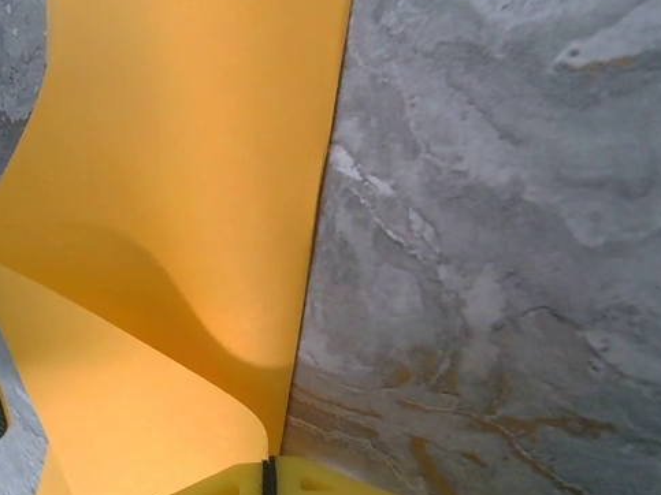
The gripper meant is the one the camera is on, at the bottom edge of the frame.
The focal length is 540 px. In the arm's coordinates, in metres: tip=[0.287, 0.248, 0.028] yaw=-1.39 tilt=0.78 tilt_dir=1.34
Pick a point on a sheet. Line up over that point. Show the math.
Sheet: at (178, 162)
Going straight down, the gripper lands at: (319, 457)
Offset right in the picture ≈ -0.032 m
Offset up in the picture ≈ 0.058 m
Picture right, in the arm's axes = (cos(yaw), sin(yaw)) = (cos(-1.39), sin(-1.39)) = (0.180, -0.984)
Picture up, in the arm's axes = (-sin(yaw), cos(yaw)) = (0.984, 0.180)
Move = offset right × picture right + offset up × picture up = -0.032 × (0.180, -0.984) + 0.058 × (0.984, 0.180) = (0.051, 0.042) m
Goal = tip + move = (0.287, 0.248) + (0.051, 0.042) = (0.338, 0.290) m
Distance to move = √(0.051² + 0.042²) = 0.066 m
Lined up before the move (within 0.02 m)? 0.066 ≥ 0.02, so no
